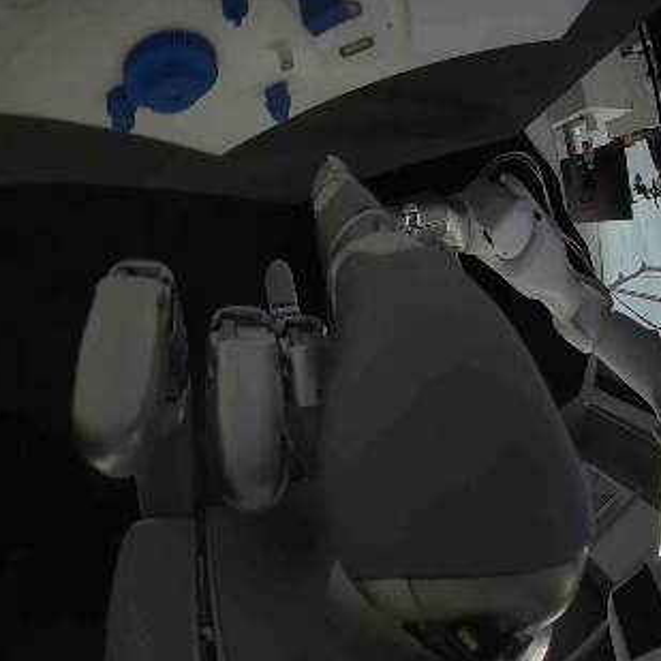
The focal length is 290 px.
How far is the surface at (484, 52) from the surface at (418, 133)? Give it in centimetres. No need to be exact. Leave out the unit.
23
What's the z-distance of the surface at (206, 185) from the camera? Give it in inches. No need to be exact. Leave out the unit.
16
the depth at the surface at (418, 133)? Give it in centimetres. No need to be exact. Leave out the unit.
42
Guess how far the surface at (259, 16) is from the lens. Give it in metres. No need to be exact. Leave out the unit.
0.13
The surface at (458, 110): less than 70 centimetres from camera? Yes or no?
Yes
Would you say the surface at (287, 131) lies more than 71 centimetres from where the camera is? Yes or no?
No
